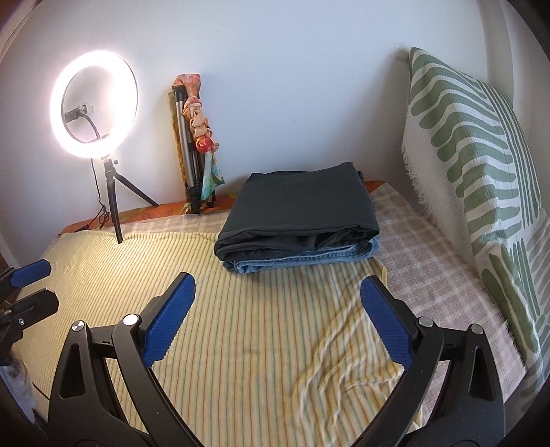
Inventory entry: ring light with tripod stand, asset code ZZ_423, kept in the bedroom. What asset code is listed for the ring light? The asset code listed for the ring light is ZZ_423.
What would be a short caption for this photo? Robot grippers facing folded dark fabric
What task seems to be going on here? Folding or stacking clothes
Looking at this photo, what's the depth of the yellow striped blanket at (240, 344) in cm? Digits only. 22.5
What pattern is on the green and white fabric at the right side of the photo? It has wavy green and white stripes.
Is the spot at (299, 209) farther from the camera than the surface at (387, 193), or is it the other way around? surface at (387, 193)
